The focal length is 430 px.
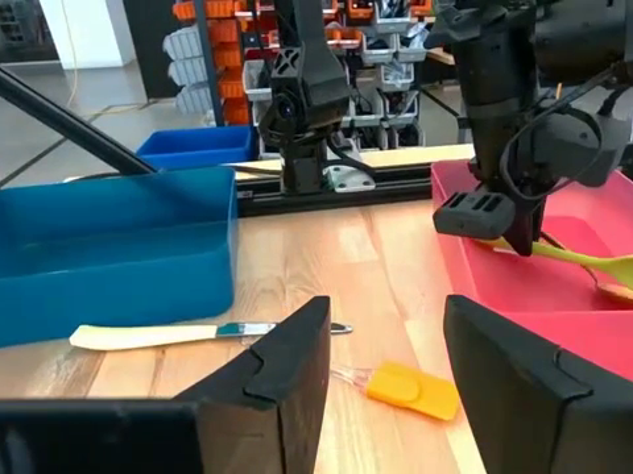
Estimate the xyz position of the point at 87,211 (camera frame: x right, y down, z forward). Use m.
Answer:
(-0.251, -0.028, 0.486)

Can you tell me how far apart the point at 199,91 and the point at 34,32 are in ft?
11.779

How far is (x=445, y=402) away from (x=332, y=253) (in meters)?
0.204

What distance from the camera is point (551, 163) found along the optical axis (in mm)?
306

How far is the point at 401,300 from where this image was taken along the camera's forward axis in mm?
368

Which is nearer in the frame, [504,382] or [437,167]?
[504,382]

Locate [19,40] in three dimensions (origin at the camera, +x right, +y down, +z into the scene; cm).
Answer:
(-317.7, -211.3, 477.8)

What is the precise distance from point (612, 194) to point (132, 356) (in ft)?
1.550

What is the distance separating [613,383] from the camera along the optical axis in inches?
2.32

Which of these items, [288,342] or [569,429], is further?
[288,342]

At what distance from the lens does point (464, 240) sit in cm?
44.0

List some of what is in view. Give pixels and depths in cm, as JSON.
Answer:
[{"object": "green plastic spoon", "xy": [627, 271], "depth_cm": 32.4}]

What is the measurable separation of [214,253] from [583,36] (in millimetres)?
289

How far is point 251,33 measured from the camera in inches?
84.28

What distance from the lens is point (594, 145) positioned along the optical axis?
0.937 ft

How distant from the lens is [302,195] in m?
0.521

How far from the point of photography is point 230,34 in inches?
87.50

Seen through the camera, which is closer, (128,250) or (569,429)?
(569,429)
